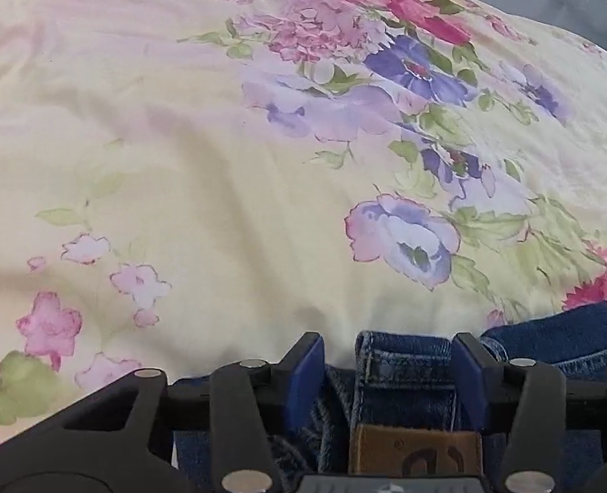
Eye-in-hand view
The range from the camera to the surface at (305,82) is 369 mm.
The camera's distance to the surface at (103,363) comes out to 199 mm.
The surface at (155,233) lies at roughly 246 mm from the camera.
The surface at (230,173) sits 280 mm from the camera.
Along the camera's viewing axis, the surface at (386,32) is 464 mm out.
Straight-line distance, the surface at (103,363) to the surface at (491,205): 273 mm.
